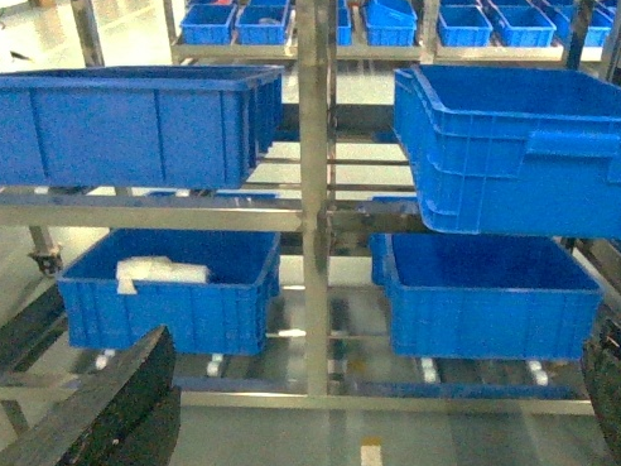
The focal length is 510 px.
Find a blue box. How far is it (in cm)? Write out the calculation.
Location: (509, 298)
Endpoints: (386, 294), (599, 300)
Apparent size = sqrt((599 - 386)**2 + (300 - 294)**2) = 213 px
Physical size ~ 42.1 cm
Distance from the camera = focal length * physical size / apparent size = 510 * 42.1 / 213 = 100.8 cm
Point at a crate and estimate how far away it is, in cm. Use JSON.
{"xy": [520, 150], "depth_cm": 61.7}
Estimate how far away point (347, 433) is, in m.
1.219
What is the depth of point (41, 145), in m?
0.806
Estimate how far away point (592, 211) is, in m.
0.653
